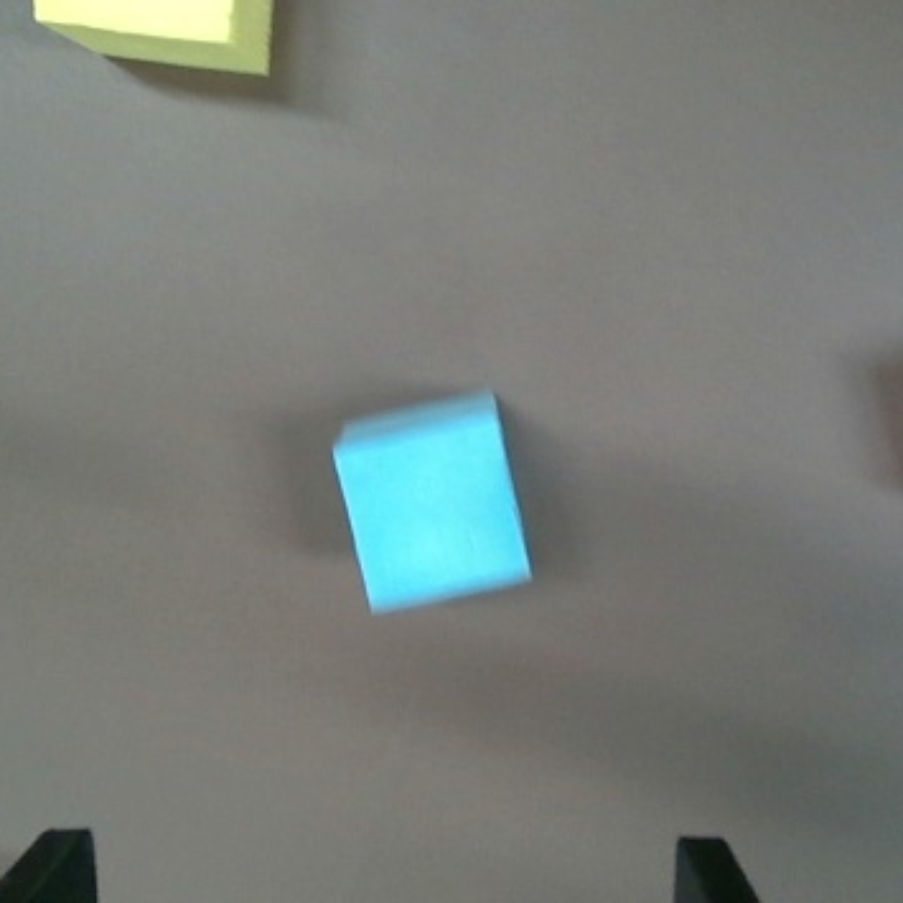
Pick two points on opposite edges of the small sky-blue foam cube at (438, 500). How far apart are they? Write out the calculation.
Physical size ≈ 5.9 cm
Edges: (350, 519), (512, 485)
Size in the image = √((512 - 350)² + (519 - 485)²) = 166 px
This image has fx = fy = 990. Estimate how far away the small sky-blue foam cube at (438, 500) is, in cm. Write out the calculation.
Distance = focal length · physical size / size in the image = 990 · 5.9 / 166 = 35.2 cm
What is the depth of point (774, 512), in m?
0.413
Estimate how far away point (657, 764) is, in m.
0.443
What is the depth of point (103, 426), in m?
0.406
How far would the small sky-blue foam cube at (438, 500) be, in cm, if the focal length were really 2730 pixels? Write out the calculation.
Distance = focal length · physical size / size in the image = 2730 · 5.9 / 166 = 97.0 cm
